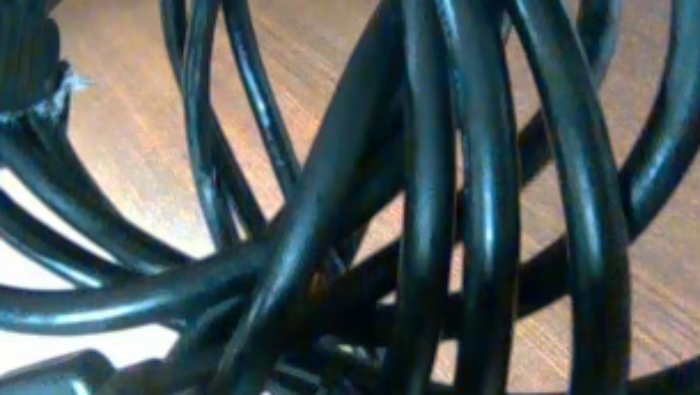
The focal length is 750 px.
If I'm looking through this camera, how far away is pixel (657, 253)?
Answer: 36.6 cm.
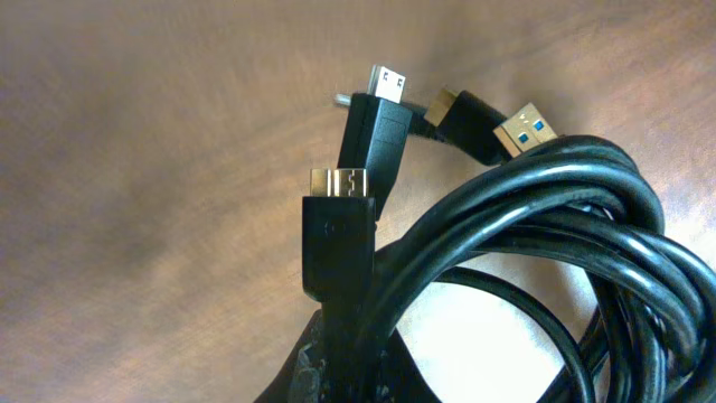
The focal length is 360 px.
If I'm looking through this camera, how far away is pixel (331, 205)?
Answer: 8.2 cm.
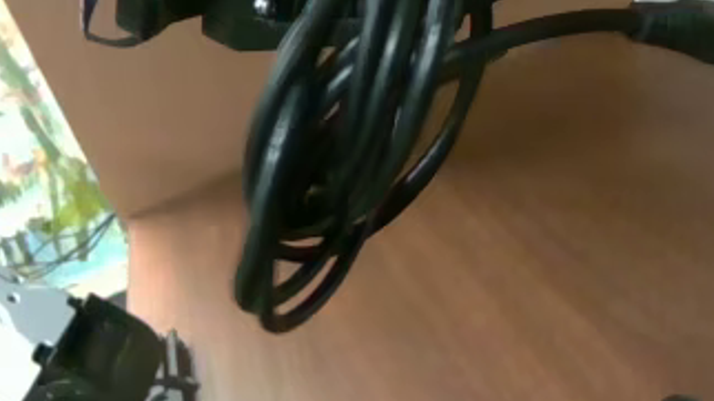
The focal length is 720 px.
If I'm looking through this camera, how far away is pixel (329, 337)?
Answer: 64.0 cm.
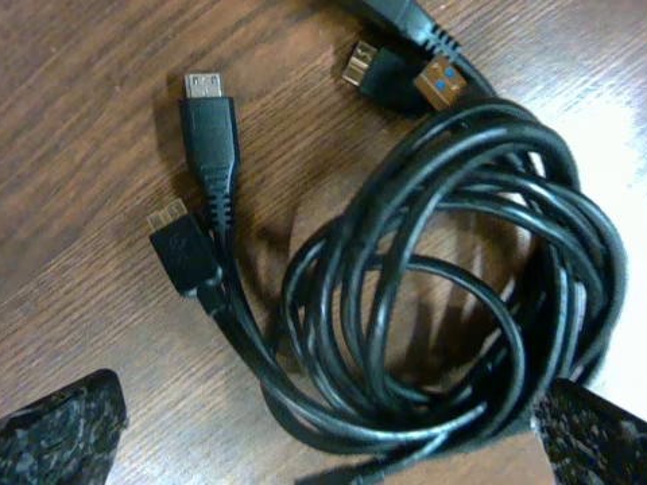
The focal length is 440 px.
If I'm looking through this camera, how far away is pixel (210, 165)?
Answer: 12.9 cm.
